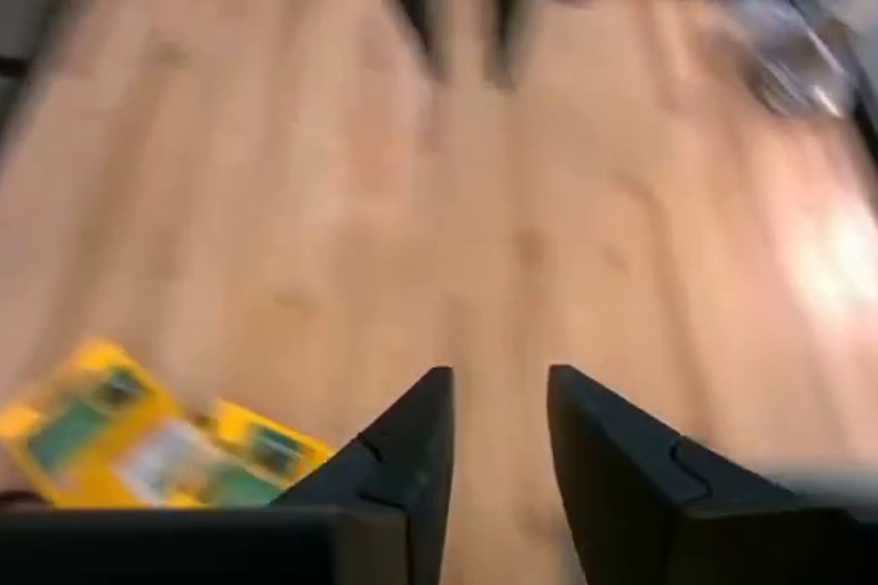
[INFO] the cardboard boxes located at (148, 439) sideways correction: Left 18.6 cm.
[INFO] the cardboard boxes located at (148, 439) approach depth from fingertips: 16.7 cm.
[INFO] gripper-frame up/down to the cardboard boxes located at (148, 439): Down 12.3 cm.
